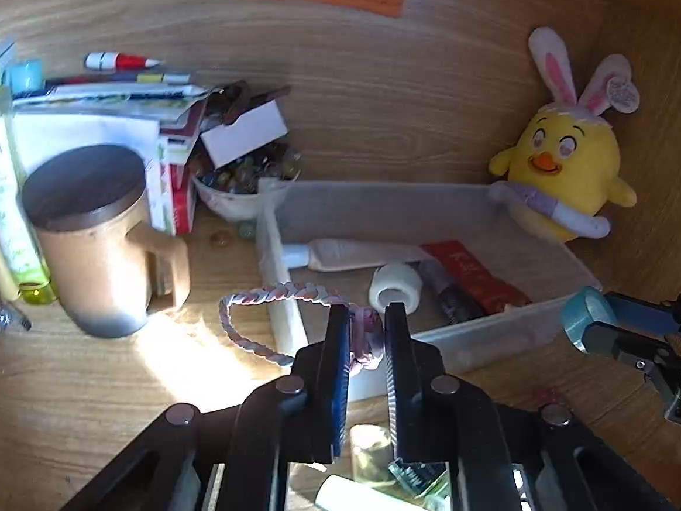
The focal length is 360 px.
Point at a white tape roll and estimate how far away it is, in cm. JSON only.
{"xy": [396, 283], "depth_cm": 26.9}
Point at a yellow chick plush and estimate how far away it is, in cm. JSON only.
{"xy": [562, 167], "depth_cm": 37.6}
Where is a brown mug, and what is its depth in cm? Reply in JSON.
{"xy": [84, 201], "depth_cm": 15.0}
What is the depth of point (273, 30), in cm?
31.0
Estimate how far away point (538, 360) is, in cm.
27.9
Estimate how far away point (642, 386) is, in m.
0.264
